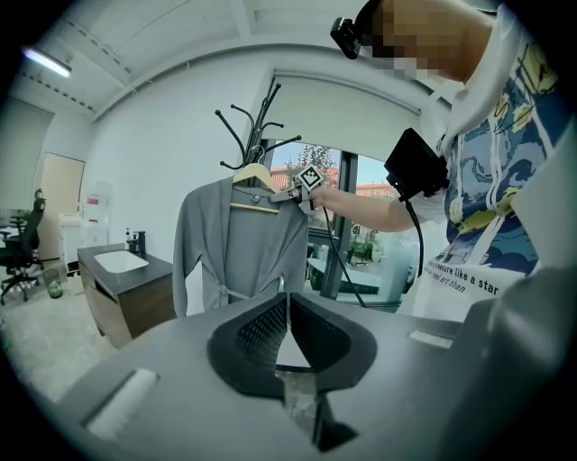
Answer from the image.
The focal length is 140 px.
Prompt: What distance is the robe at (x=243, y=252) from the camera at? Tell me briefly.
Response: Relative to the camera, the robe at (x=243, y=252) sits at a depth of 48.5 centimetres.

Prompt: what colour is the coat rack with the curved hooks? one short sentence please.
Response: the coat rack is black.

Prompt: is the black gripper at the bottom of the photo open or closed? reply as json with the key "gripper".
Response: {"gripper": "open"}

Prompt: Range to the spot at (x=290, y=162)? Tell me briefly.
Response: The spot at (x=290, y=162) is at a depth of 102.4 centimetres.

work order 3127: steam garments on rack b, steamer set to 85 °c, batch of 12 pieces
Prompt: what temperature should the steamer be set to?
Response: 85 °c

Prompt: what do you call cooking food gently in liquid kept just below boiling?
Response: simmering

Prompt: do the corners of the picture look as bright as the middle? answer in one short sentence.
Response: no, the corners are dark, while the middle is much brighter.

